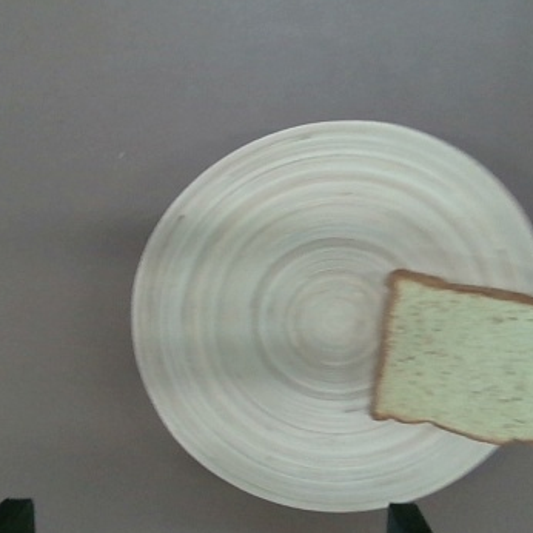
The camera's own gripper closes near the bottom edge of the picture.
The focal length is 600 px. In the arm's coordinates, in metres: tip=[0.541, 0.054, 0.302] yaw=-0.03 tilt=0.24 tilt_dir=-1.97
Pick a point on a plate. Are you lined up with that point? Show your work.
Plate: at (265, 267)
Where the gripper would land: (270, 253)
Gap right in the picture ≈ -0.004 m
Gap up in the picture ≈ -0.011 m
Picture right, in the arm's axes = (cos(yaw), sin(yaw)) = (cos(-0.03), sin(-0.03)) = (1.000, -0.030)
Picture up, in the arm's axes = (-sin(yaw), cos(yaw)) = (0.030, 1.000)
Move = gap right · picture right + gap up · picture up = -0.004 · (1.000, -0.030) + (-0.011) · (0.030, 1.000) = (-0.004, -0.011) m
New position = tip + move = (0.541, 0.054) + (-0.004, -0.011) = (0.537, 0.043) m
Length of the move = √((-0.004)² + (-0.011)²) = 0.012 m
Lined up (within 0.02 m)? 0.012 < 0.02, so yes
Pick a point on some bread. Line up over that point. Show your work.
Bread: at (490, 365)
Where the gripper would land: (270, 253)
Gap right in the picture ≈ 0.155 m
Gap up in the picture ≈ -0.071 m
Picture right, in the arm's axes = (cos(yaw), sin(yaw)) = (cos(-0.03), sin(-0.03)) = (1.000, -0.030)
Picture up, in the arm's axes = (-sin(yaw), cos(yaw)) = (0.030, 1.000)
Move = gap right · picture right + gap up · picture up = 0.155 · (1.000, -0.030) + (-0.071) · (0.030, 1.000) = (0.153, -0.076) m
New position = tip + move = (0.541, 0.054) + (0.153, -0.076) = (0.694, -0.022) m
Length of the move = √(0.153² + (-0.076)²) = 0.171 m
Already lined up (within 0.02 m)? 0.171 ≥ 0.02, so no
